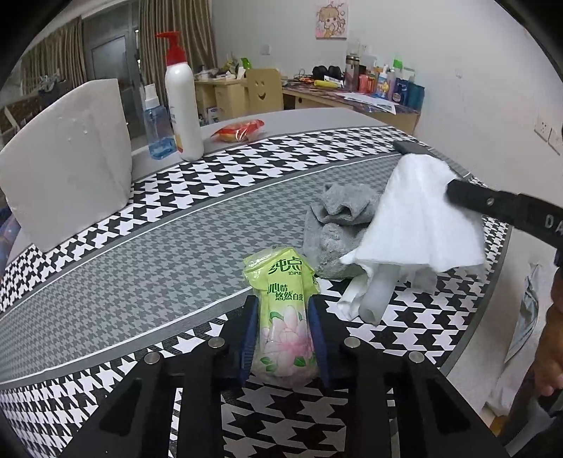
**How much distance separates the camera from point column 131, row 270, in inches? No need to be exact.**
6 inches

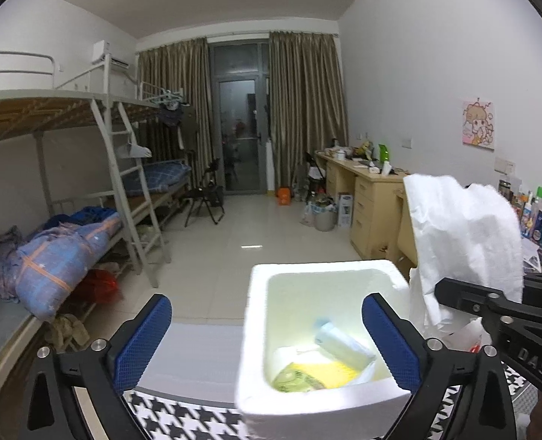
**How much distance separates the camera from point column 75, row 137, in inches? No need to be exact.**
71 inches

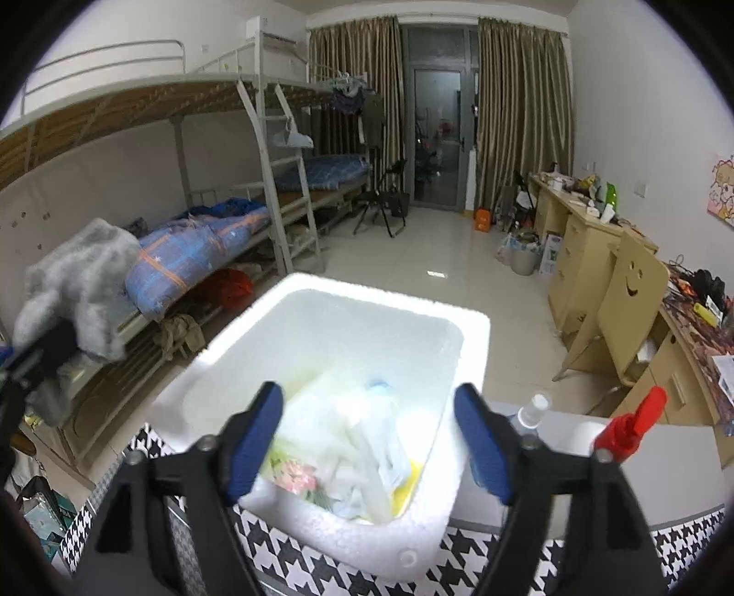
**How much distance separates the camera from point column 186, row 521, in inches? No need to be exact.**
7 inches

